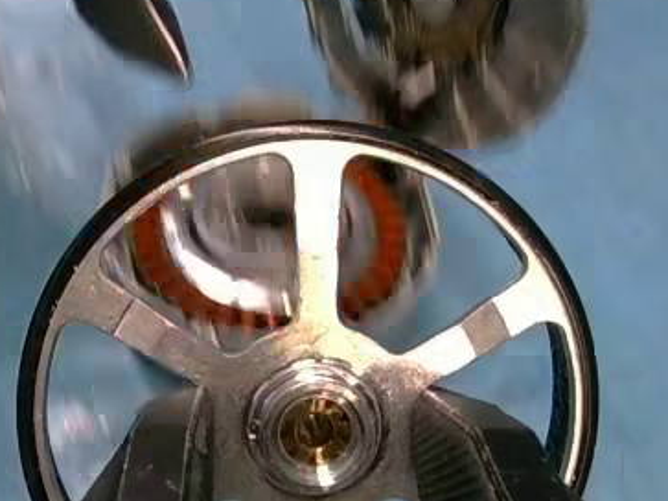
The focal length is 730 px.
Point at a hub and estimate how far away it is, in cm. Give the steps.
Location: (311, 426)
Opposite edges: (247, 428), (381, 428)
Apparent size = 381 - 247 = 134 px
Physical size ~ 1.8 cm
Distance from the camera = focal length * physical size / apparent size = 730 * 1.8 / 134 = 9.8 cm
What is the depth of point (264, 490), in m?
0.097
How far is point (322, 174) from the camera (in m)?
0.094
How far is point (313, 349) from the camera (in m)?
0.096
